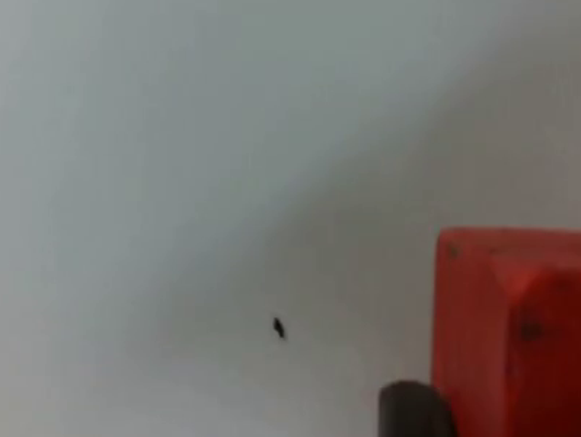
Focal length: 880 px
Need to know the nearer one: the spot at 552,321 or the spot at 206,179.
The spot at 552,321

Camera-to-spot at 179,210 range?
5.9 inches

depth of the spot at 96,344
6.0 inches

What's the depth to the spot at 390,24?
5.7 inches

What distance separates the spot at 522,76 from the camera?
5.6 inches

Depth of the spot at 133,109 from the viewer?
5.9 inches

